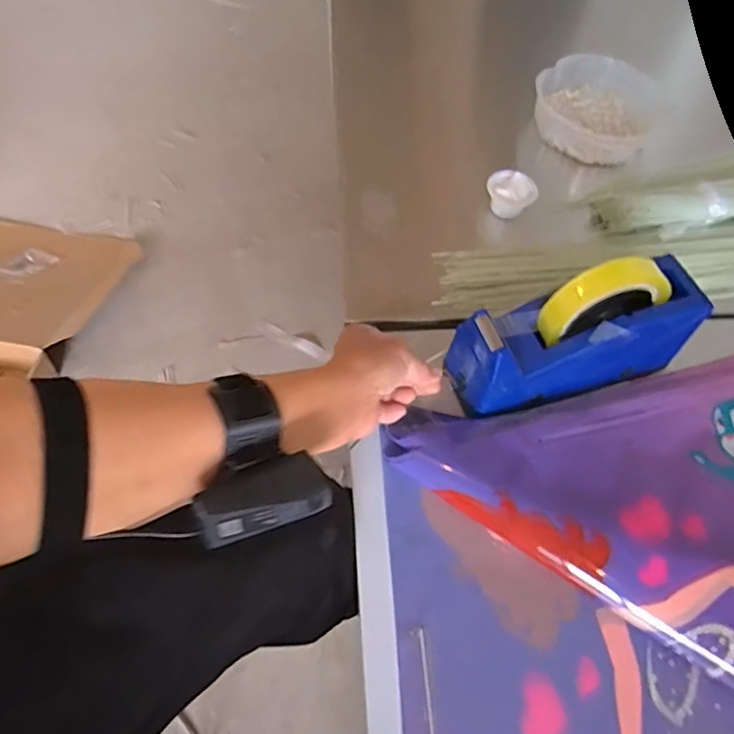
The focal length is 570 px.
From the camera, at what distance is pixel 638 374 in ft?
1.730

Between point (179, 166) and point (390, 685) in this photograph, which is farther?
point (179, 166)

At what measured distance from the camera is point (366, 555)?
17.31 inches

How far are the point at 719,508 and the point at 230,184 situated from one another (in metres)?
1.176

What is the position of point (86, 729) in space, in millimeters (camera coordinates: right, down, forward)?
(-166, 214, 334)

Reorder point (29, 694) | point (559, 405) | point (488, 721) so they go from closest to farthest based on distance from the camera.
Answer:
point (29, 694), point (488, 721), point (559, 405)

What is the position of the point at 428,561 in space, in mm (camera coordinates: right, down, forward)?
(48, 150, 437)

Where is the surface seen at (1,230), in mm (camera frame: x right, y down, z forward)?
(-741, -276, 1148)

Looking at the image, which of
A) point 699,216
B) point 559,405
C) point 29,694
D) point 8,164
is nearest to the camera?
point 29,694

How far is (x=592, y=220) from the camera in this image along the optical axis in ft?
2.089

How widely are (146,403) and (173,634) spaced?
0.563 feet

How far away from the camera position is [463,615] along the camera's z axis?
0.416m

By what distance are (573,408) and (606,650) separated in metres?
0.186

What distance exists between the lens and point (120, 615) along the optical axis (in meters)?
0.364

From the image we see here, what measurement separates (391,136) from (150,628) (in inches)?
61.75

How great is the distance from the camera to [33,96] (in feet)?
4.416

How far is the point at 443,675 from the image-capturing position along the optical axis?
1.311 feet

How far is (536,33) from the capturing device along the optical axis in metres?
1.758

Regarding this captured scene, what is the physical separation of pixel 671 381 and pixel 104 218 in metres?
1.132

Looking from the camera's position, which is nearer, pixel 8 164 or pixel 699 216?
pixel 699 216

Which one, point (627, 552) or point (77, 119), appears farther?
point (77, 119)

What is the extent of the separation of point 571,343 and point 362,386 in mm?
191

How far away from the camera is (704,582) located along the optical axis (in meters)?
0.400
